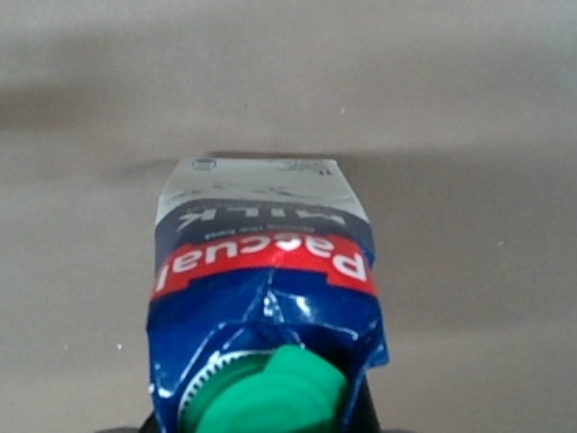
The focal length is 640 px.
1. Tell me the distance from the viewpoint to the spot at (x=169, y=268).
15.2 centimetres
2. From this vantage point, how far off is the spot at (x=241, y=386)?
12.6 centimetres
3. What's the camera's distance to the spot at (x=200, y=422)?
12.6 centimetres
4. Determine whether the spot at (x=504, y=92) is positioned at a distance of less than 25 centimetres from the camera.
no
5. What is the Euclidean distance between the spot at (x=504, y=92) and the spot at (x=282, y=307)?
23.0 centimetres
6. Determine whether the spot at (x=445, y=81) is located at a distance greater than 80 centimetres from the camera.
no
